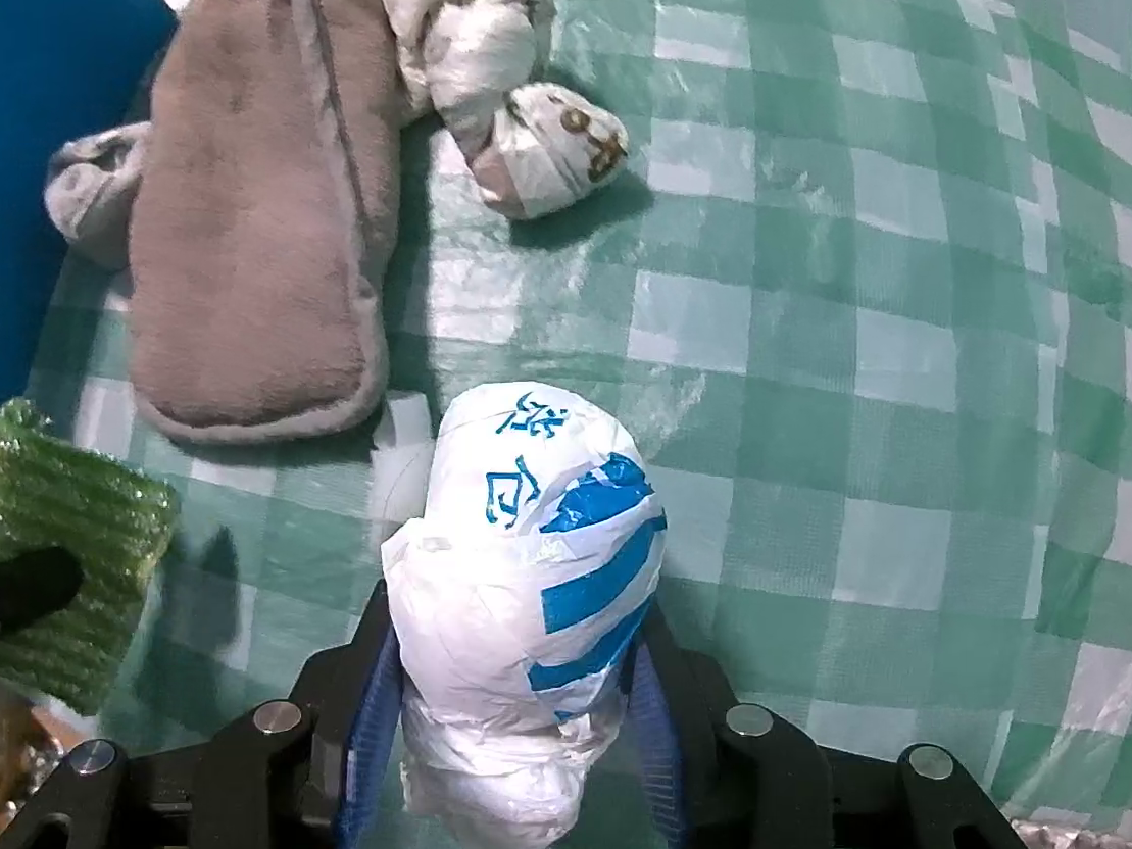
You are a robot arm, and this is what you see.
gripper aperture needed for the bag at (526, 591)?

About 0.040 m

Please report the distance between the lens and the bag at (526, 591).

About 0.085 m

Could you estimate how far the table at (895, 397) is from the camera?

About 0.164 m

